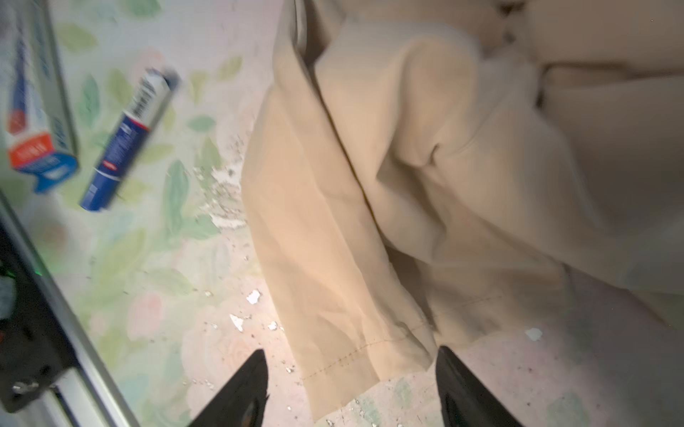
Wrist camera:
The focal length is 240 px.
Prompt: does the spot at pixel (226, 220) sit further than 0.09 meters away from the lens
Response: yes

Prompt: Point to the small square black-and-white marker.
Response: no small square black-and-white marker visible

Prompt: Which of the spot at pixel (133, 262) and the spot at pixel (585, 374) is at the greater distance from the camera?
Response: the spot at pixel (133, 262)

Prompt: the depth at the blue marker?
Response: 0.21 meters

